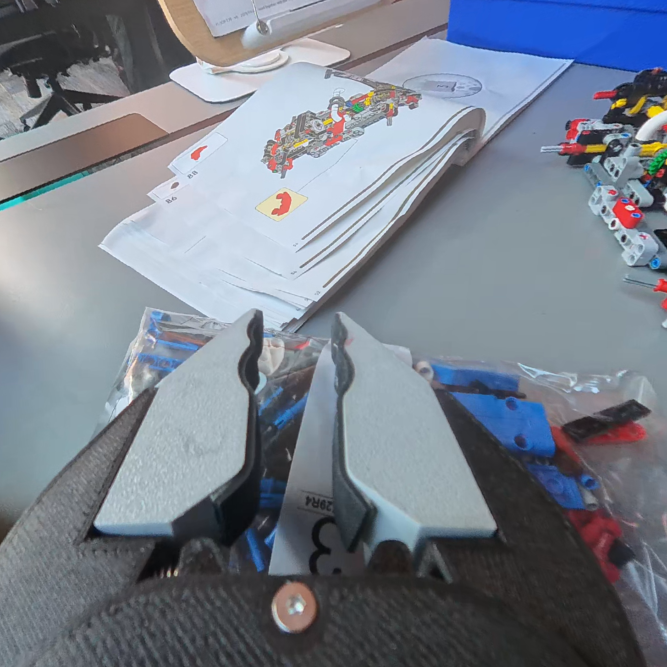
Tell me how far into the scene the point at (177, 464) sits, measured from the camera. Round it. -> I'd estimate 0.07 m.
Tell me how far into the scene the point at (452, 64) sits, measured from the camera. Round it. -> I'd estimate 0.49 m.
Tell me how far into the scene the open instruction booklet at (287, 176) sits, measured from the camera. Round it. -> I'd estimate 0.32 m.
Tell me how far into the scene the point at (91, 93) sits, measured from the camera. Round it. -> I'd estimate 2.02 m.
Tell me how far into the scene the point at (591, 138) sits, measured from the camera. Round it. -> I'd estimate 0.31 m.
